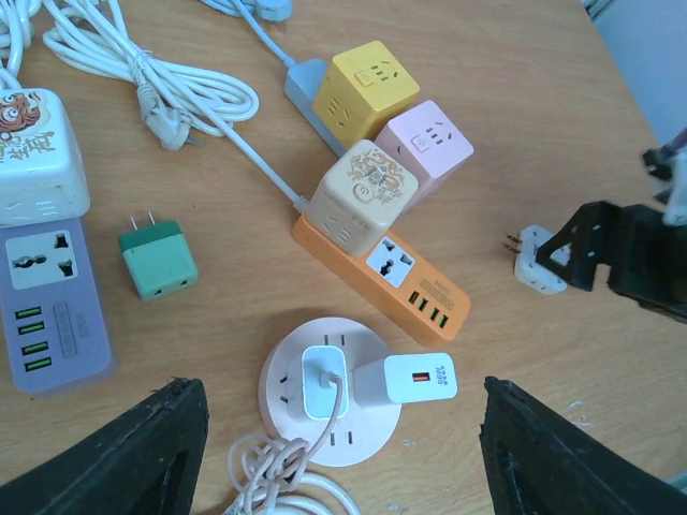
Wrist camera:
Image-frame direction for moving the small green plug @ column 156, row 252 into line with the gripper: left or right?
right
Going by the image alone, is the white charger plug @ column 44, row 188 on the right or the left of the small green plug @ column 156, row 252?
left
